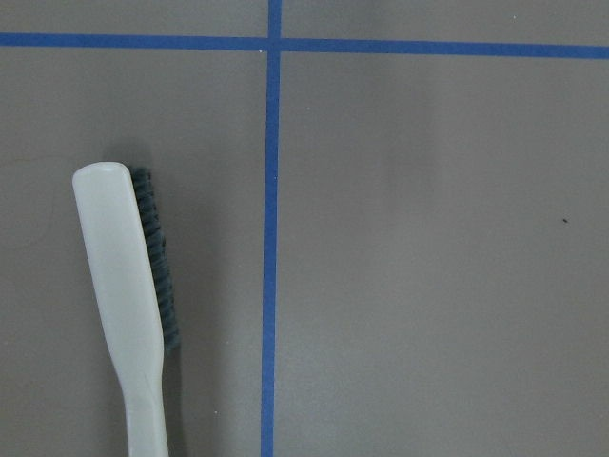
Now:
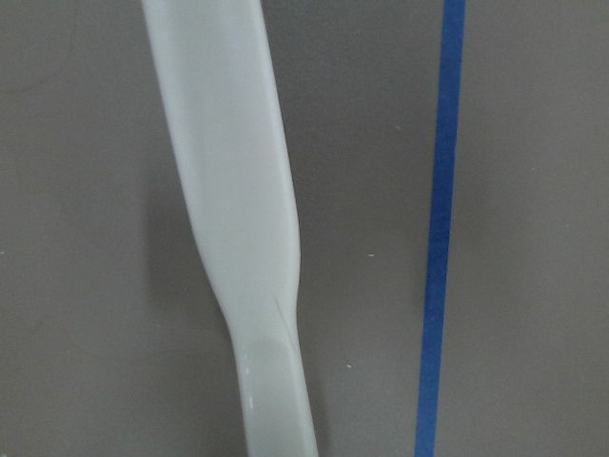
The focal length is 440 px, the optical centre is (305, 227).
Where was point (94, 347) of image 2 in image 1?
[59, 401]
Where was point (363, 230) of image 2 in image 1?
[222, 327]
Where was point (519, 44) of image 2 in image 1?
[310, 217]
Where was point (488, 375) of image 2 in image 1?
[305, 418]
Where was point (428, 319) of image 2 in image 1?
[265, 382]
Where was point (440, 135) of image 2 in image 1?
[266, 270]
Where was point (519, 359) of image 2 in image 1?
[324, 407]
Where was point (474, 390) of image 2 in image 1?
[297, 428]
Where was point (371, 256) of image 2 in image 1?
[227, 343]
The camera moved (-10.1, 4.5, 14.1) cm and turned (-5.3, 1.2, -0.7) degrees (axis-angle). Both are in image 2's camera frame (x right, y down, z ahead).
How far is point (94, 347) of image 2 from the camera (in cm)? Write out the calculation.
Match in image 1: (59, 401)
Lens distortion: small
Corrected for the turn = (59, 401) rotated by (5.3, -1.2, 0.7) degrees = (53, 354)
Disparity in x = 53 - 94 = -41 px
Pixels from centre = 53 - 305 = -252 px
Depth = (focal length · move right - pixels from centre · move ahead) / disparity = (440 · (-10.1) - (-252) · 14.1) / (-41) = (-4444 - (-3553.2)) / (-41) = -890.8 / (-41) = 21.7 cm
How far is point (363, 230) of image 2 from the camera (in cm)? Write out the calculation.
Match in image 1: (222, 327)
Lens distortion: small
Corrected for the turn = (222, 327) rotated by (5.3, -1.2, 0.7) degrees = (213, 284)
Disparity in x = 213 - 363 = -150 px
Pixels from centre = 213 - 305 = -92 px
Depth = (focal length · move right - pixels from centre · move ahead) / disparity = (440 · (-10.1) - (-92) · 14.1) / (-150) = (-4444 - (-1297.2)) / (-150) = -3146.8 / (-150) = 21.0 cm
